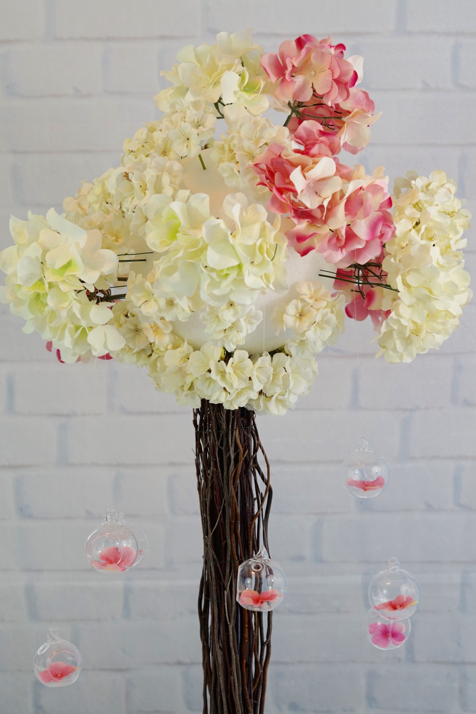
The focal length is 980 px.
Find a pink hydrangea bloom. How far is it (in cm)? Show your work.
Position in the image: (327, 199)
Edge pixels: (270, 146), (380, 250)
Apparent span = sqrt((380 - 270)^2 + (250 - 146)^2) = 151 px
True span ≈ 18.9 cm
Depth = focal length * true span / apparent span = 980 * 18.9 / 151 = 122.7 cm
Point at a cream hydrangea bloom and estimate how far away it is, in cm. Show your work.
Position in the image: (424, 268)
Edge pixels: (410, 361), (436, 171)
Apparent span = sqrt((436 - 410)^2 + (361 - 171)^2) = 192 px
True span ≈ 26.1 cm
Depth = focal length * true span / apparent span = 980 * 26.1 / 192 = 133.2 cm
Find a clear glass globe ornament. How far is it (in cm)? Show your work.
Position in the image: (260, 583)
Edge pixels: (259, 611), (261, 545)
Apparent span = sqrt((261 - 259)^2 + (611 - 545)^2) = 66 px
True span ≈ 9.1 cm
Depth = focal length * true span / apparent span = 980 * 9.1 / 66 = 135.1 cm
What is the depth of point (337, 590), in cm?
198.3
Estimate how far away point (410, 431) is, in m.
1.953
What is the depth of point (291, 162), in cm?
121.3
